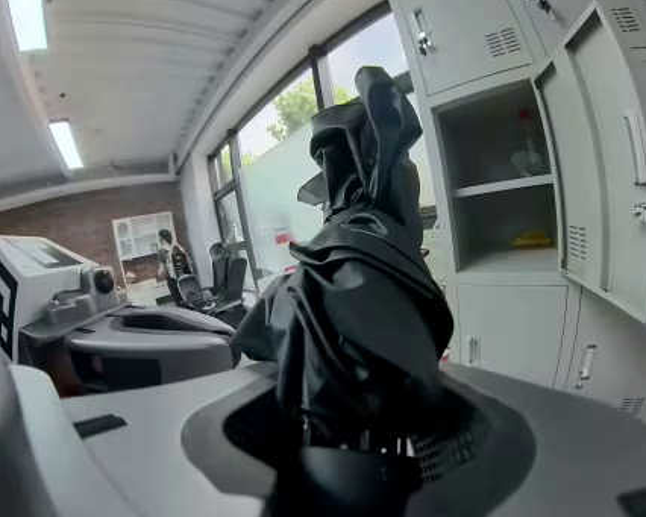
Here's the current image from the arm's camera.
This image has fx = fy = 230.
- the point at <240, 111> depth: 238 centimetres
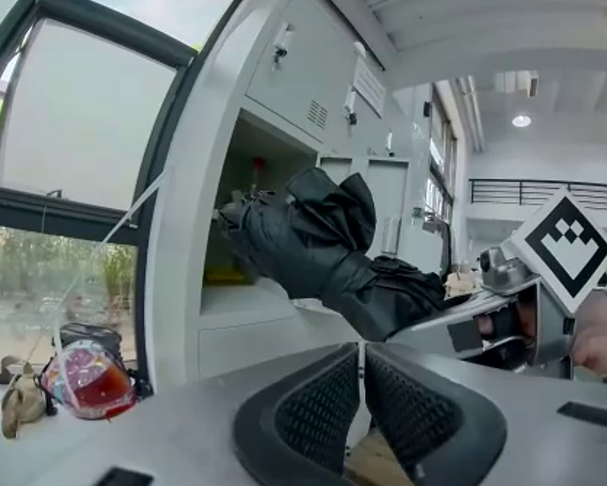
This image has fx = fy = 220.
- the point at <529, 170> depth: 382 centimetres
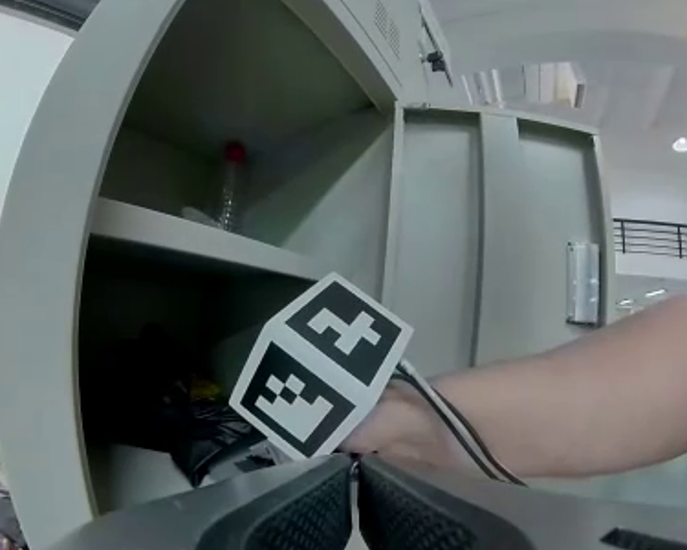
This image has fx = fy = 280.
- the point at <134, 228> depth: 13 centimetres
